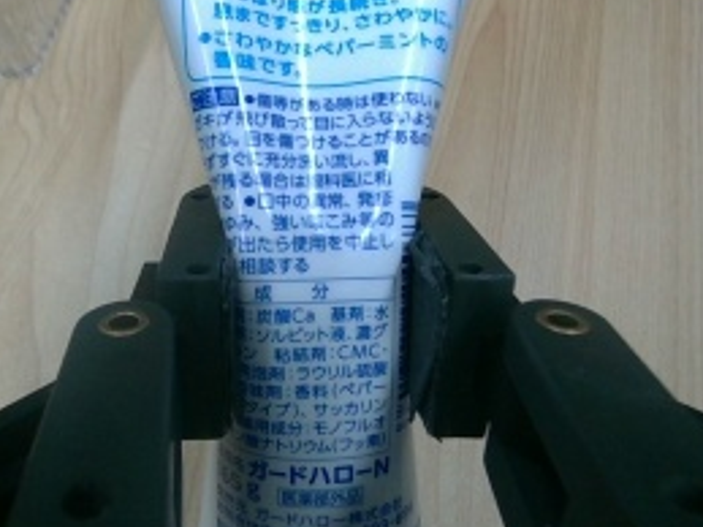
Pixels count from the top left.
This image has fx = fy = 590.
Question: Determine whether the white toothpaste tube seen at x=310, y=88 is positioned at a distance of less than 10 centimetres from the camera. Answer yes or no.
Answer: yes

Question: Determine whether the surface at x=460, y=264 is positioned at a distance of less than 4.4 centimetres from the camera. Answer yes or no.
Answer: no

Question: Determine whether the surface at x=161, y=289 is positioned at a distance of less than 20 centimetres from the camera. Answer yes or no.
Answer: yes

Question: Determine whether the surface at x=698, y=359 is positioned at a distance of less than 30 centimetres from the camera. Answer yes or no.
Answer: yes

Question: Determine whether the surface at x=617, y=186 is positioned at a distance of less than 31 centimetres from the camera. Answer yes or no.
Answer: yes

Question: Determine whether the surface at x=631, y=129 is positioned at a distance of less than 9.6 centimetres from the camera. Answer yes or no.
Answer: no

